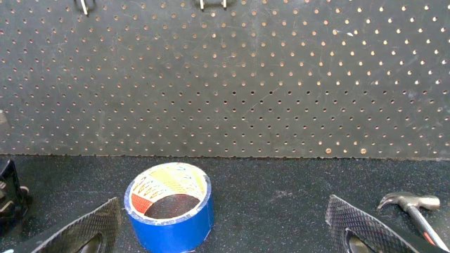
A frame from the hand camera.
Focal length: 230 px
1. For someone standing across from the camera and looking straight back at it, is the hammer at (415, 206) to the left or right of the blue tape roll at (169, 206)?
left
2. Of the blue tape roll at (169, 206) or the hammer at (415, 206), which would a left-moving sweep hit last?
the blue tape roll
